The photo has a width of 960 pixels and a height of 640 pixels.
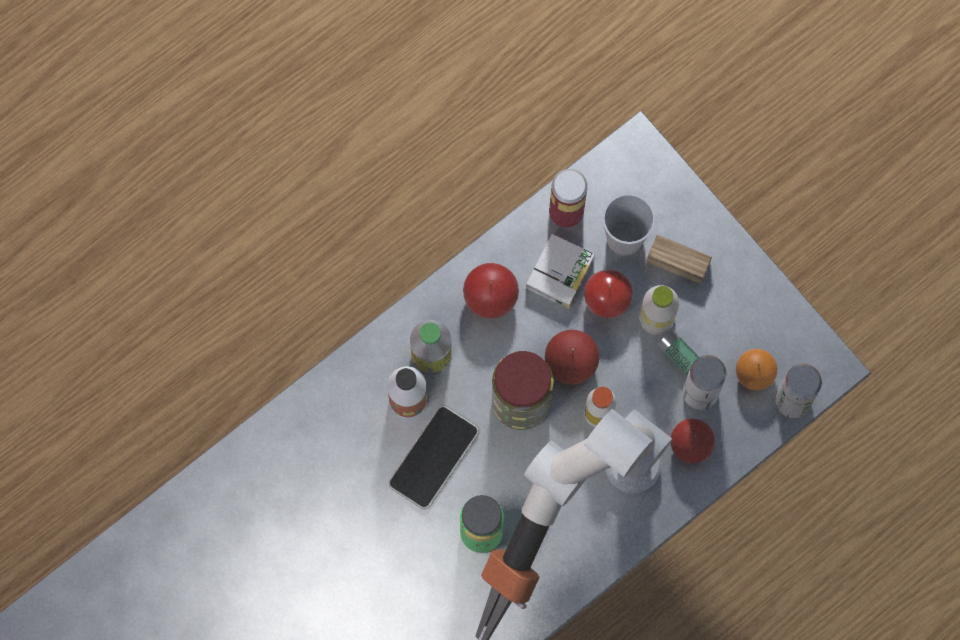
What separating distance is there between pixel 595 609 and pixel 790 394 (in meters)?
0.796

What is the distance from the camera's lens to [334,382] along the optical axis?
3993 millimetres

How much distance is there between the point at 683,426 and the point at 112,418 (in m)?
1.145

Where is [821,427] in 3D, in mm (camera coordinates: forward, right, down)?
(4593, 586, 184)

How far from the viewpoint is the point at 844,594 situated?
4.521m

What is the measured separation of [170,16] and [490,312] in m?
1.125

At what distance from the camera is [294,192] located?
4.696 m

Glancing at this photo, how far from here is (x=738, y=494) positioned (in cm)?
456.3

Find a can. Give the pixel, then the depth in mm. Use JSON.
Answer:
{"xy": [704, 382], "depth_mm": 3858}

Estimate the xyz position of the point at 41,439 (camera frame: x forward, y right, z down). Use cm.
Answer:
(458.2, -75.1, 20.5)

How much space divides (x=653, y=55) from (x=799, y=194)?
36.1 centimetres

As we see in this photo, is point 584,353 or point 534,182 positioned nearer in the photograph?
point 584,353

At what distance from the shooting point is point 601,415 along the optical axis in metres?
3.900

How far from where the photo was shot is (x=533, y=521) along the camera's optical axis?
366.6 cm

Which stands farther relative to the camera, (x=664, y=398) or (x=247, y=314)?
(x=247, y=314)

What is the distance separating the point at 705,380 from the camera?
3858mm

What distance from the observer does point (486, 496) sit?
3806mm
